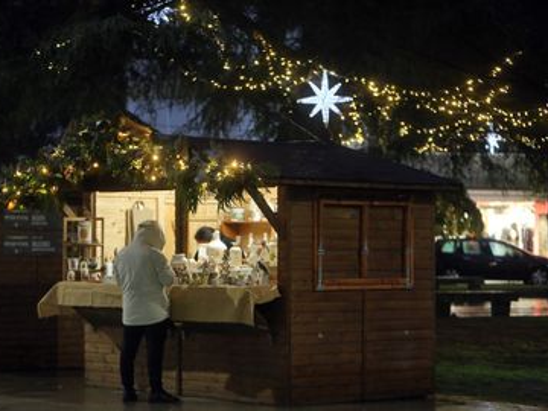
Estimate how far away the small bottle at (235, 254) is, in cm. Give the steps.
Endpoints: (234, 244), (233, 267)
True span: about 21.5 cm
Span in the image = sqrt((234 - 233)^2 + (267 - 244)^2) = 23 px
Focal length: about 1390 px
Depth = focal length * true span / span in the image = 1390 * 21.5 / 23 = 1299.3 cm
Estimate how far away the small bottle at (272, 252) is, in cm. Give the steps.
Endpoints: (271, 235), (270, 266)
True span: about 27.8 cm
Span in the image = sqrt((271 - 270)^2 + (266 - 235)^2) = 31 px
Depth = focal length * true span / span in the image = 1390 * 27.8 / 31 = 1246.5 cm
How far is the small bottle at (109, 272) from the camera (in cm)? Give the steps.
Endpoints: (108, 260), (109, 283)
True span: about 22.6 cm
Span in the image = sqrt((109 - 108)^2 + (283 - 260)^2) = 23 px
Depth = focal length * true span / span in the image = 1390 * 22.6 / 23 = 1365.8 cm
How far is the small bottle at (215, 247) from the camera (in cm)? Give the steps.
Endpoints: (212, 234), (225, 259)
True span: about 26.1 cm
Span in the image = sqrt((225 - 212)^2 + (259 - 234)^2) = 28 px
Depth = focal length * true span / span in the image = 1390 * 26.1 / 28 = 1295.7 cm
